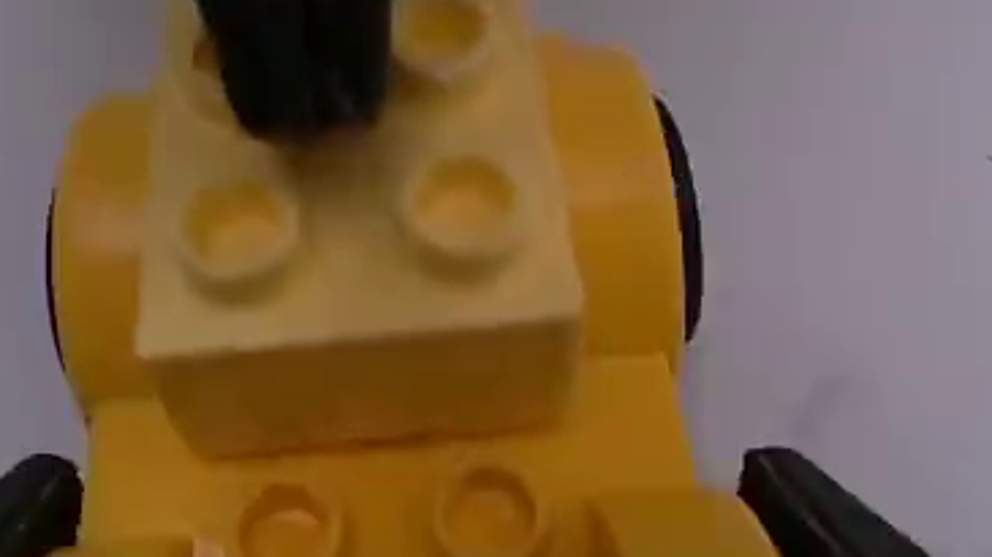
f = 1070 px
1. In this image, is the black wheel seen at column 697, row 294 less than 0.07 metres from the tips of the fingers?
Yes.
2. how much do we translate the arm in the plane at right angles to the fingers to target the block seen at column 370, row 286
0.004 metres left, 0.028 metres up.
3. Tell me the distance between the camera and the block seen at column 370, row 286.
Around 0.078 metres.
